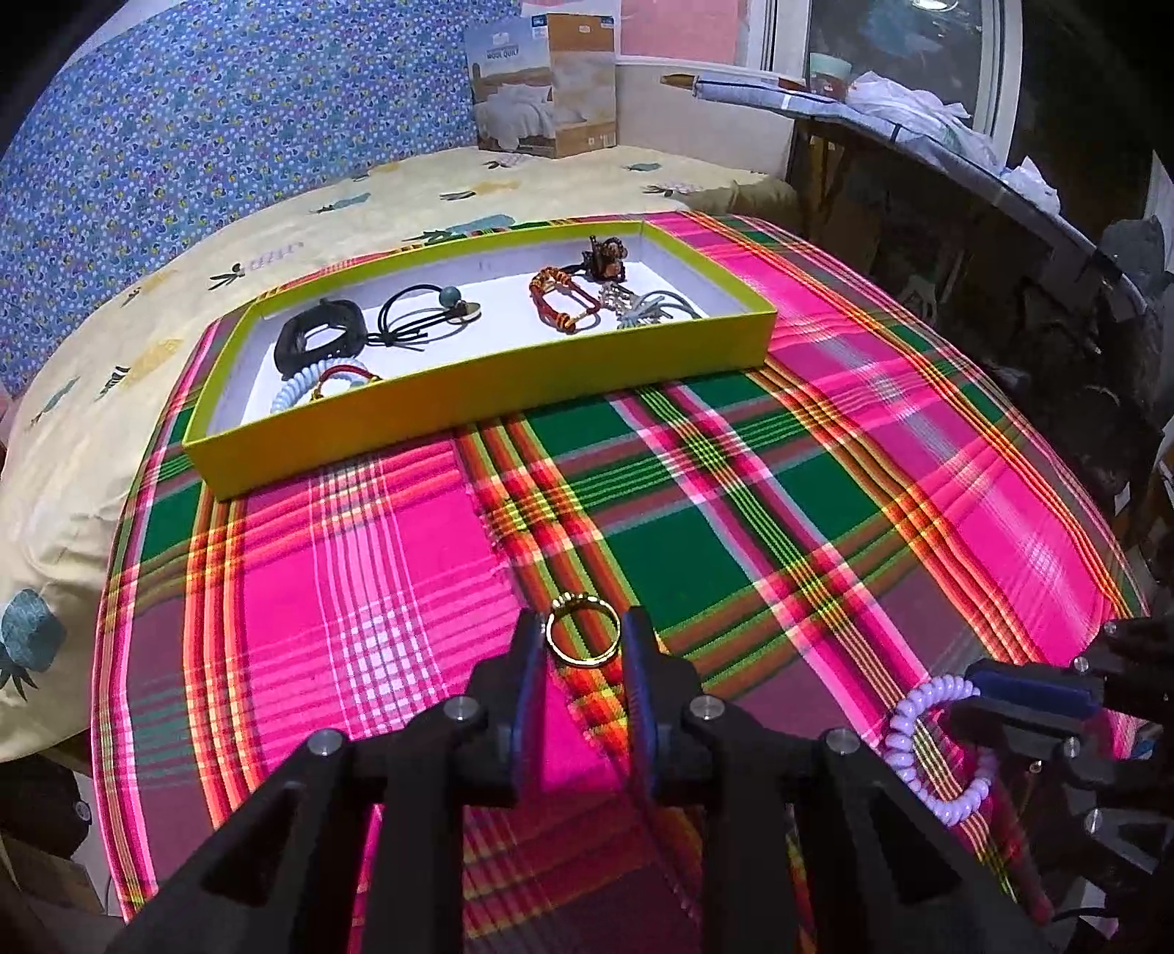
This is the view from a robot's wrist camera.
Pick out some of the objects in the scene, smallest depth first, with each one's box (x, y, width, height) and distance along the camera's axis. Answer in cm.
ironing board: [93, 213, 1051, 741]; 15.8 cm
yellow-green shallow box: [183, 220, 593, 280]; 16.3 cm
light blue spiral hair tie: [270, 357, 98, 58]; 18.9 cm
black hair tie: [274, 299, 93, 80]; 19.8 cm
red beaded bracelet: [529, 267, 73, 67]; 25.9 cm

